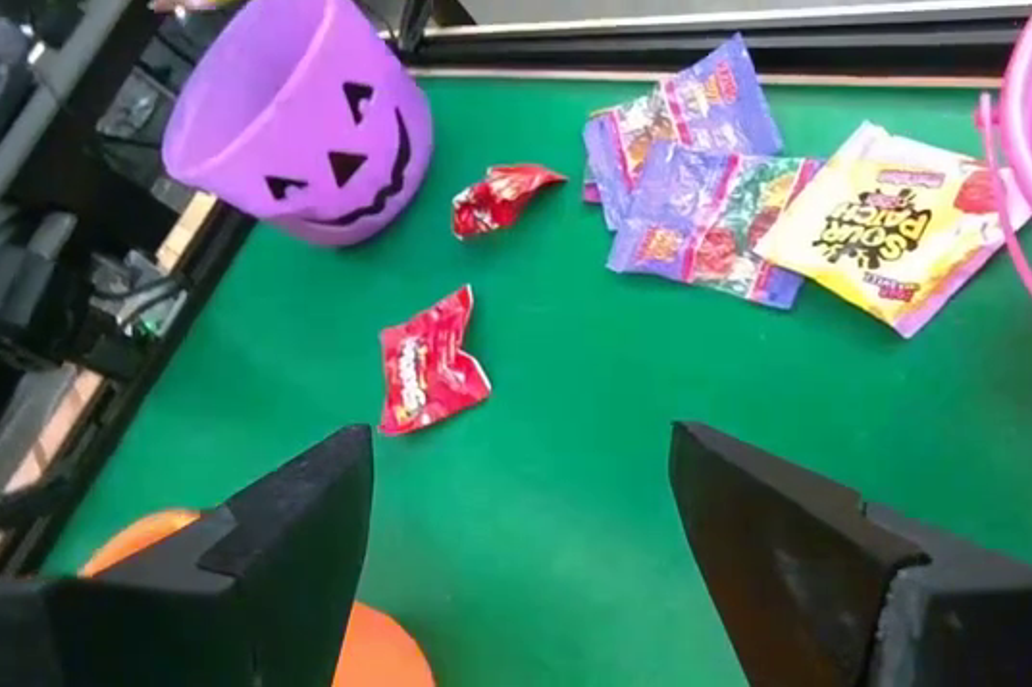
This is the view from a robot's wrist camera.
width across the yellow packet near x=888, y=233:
7.6 cm.
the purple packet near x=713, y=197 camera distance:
31.2 cm.
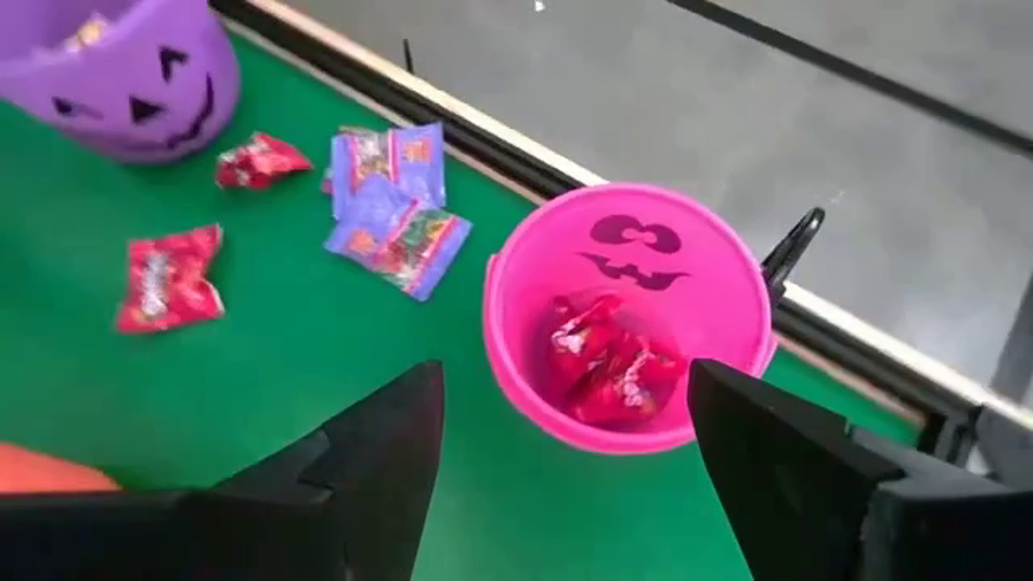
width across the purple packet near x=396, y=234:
6.7 cm.
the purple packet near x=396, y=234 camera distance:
41.9 cm.
